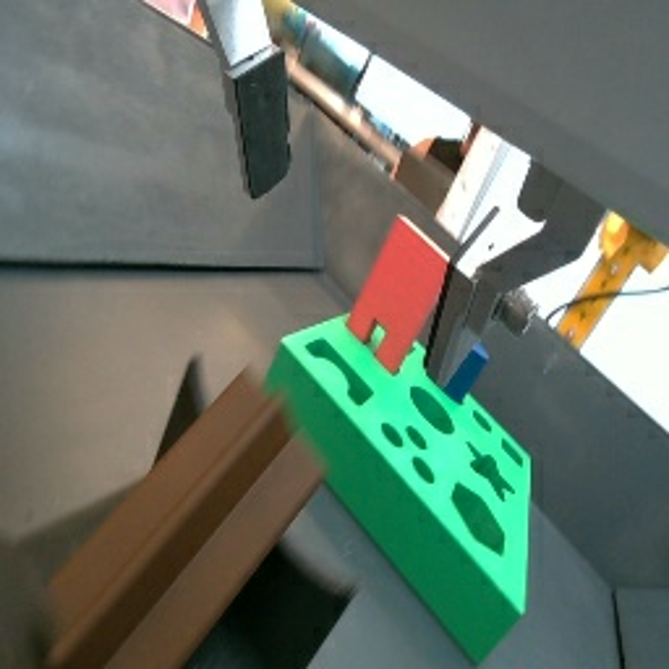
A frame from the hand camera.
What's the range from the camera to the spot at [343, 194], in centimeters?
about 64.7 cm
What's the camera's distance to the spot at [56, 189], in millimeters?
about 319 mm
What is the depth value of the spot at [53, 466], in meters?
about 0.219 m
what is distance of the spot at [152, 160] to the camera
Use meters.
about 0.399 m
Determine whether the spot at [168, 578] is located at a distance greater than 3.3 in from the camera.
yes
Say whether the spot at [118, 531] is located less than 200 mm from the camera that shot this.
yes
